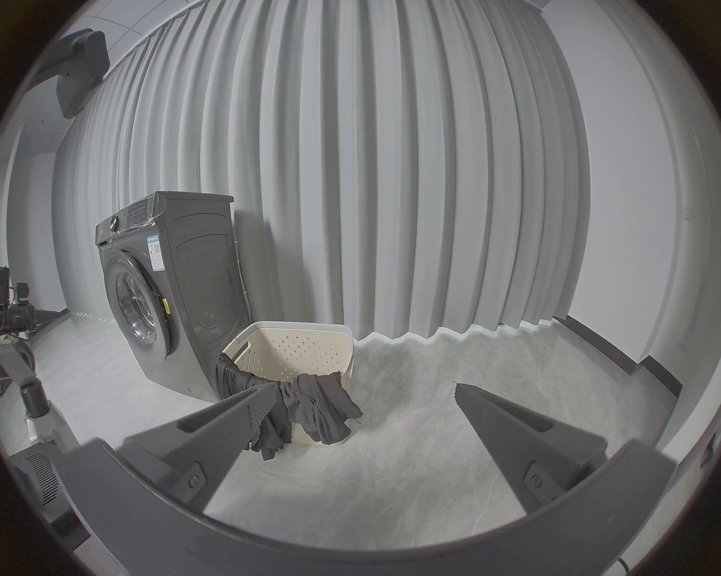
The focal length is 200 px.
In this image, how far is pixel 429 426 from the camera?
593mm

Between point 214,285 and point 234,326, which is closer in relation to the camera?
point 214,285

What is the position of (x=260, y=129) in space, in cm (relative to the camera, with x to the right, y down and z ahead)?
(-53.2, -83.4, 78.3)

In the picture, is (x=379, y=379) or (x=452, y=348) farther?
(x=452, y=348)

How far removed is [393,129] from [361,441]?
4.235 feet

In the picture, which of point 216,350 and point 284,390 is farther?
point 216,350

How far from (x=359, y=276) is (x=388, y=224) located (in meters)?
0.30

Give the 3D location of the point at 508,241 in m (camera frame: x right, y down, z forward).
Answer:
(0.829, -0.261, 0.920)

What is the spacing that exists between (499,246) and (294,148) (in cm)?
121.8

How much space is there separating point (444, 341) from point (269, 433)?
100.4cm

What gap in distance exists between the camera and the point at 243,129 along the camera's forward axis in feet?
2.38

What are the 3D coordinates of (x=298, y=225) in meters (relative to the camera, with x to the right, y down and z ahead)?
(-0.323, -0.325, 0.962)

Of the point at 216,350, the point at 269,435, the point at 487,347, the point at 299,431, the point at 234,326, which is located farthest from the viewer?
the point at 487,347

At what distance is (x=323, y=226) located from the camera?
89.2cm

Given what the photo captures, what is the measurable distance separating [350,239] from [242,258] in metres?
0.57

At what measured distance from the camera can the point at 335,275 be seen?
3.328 feet

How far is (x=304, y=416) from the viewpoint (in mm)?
411

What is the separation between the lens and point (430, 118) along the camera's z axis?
732 mm

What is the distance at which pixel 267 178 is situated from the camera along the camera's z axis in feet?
2.73

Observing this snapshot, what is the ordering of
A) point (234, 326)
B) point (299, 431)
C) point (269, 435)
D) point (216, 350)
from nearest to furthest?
1. point (269, 435)
2. point (299, 431)
3. point (216, 350)
4. point (234, 326)

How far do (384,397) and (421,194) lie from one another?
954 millimetres

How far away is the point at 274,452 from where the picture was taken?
414mm

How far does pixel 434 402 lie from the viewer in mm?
692
